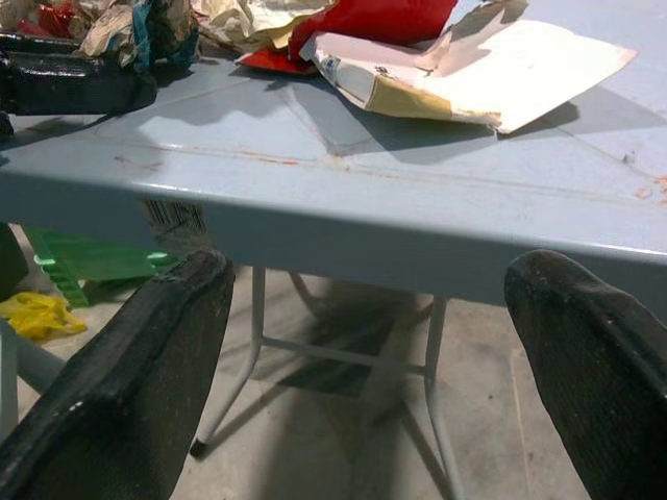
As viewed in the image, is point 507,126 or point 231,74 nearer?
point 507,126

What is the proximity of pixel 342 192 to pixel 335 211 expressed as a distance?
0.043ft

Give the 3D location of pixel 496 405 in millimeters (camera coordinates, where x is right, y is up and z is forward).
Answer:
(345, -334, 873)

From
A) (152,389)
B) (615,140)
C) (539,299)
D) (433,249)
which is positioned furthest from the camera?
(615,140)

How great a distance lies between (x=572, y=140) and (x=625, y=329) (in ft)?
0.57

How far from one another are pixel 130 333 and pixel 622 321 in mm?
75

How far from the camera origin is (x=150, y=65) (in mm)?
284

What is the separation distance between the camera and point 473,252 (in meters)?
0.17

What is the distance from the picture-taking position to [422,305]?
3.481 feet

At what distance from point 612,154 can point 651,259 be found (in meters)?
0.07

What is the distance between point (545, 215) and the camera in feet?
0.55

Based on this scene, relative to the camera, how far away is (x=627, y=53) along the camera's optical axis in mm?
210

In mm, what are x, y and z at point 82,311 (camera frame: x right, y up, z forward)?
(-630, -174, 1088)

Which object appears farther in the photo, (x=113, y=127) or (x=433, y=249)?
(x=113, y=127)

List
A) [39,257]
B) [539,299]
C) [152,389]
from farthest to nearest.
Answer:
1. [39,257]
2. [539,299]
3. [152,389]

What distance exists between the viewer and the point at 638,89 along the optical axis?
0.810ft

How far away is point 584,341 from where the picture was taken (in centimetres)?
7.0

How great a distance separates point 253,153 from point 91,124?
10.0 cm

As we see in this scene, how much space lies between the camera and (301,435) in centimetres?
85.8

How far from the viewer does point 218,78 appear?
276 mm

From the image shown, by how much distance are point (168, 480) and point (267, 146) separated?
16.7cm

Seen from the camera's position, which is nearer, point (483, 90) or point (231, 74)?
point (483, 90)

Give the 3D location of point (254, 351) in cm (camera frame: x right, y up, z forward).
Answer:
(-14.8, -21.2, 84.0)
